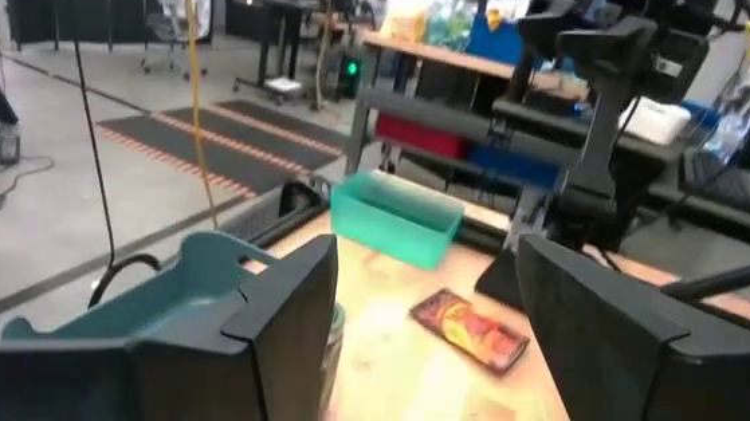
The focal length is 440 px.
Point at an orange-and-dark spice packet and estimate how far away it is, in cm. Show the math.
Position in the image: (475, 333)
Opposite edges: (425, 299), (516, 359)
Span in pixels = sqrt((516 - 425)^2 + (359 - 299)^2) = 109 px
Real span: about 12.4 cm
Distance from the camera = focal length * real span / span in pixels = 440 * 12.4 / 109 = 50.1 cm
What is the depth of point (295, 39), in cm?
480.4
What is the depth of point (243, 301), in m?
0.07
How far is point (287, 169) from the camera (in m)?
3.04
